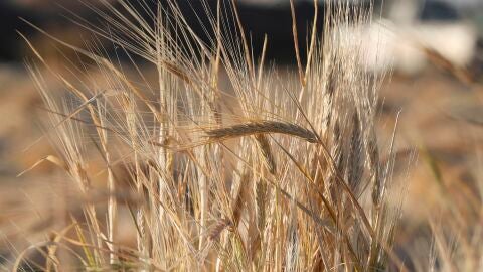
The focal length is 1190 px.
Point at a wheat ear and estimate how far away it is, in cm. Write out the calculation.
Position in the image: (263, 130)
Edge pixels: (207, 131), (316, 134)
Apparent size = √((316 - 207)² + (134 - 131)²) = 109 px
Real size ≈ 8.0 cm
Distance = focal length × real size / apparent size = 1190 × 8.0 / 109 = 87.3 cm
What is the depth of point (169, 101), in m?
0.950
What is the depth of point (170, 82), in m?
0.955
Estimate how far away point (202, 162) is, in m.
0.976
